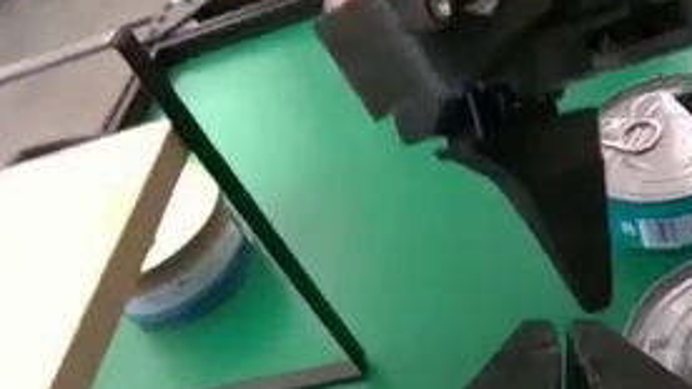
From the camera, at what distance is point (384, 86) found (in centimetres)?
21.3

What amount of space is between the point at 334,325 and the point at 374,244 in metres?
0.089

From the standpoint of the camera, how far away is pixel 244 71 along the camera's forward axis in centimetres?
63.6

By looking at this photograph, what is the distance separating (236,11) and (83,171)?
43.2cm

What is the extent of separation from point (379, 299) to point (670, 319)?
0.523 ft

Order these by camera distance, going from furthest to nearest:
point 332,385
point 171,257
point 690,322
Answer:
point 171,257 > point 332,385 > point 690,322

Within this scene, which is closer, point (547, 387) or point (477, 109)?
point (547, 387)

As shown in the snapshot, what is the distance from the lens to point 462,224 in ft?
1.333

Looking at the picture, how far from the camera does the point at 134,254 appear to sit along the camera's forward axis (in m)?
0.248

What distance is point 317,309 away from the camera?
336mm

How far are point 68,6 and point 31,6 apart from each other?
0.329 m

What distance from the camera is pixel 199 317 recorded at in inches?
17.56

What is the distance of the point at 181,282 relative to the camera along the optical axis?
0.431 metres

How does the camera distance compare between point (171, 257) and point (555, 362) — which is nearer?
point (555, 362)

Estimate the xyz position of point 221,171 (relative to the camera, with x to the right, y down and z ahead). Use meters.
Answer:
(-0.042, -0.008, 0.295)

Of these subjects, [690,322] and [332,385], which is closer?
[690,322]

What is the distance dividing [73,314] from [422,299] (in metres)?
0.188

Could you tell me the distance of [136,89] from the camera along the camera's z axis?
0.668 m

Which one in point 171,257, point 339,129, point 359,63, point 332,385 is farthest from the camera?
point 339,129

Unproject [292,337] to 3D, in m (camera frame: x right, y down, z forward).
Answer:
(-0.025, 0.069, 0.403)

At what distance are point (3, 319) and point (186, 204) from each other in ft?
0.700

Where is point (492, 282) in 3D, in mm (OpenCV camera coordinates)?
(68, 40, 368)

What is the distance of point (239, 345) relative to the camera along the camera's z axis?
418 mm
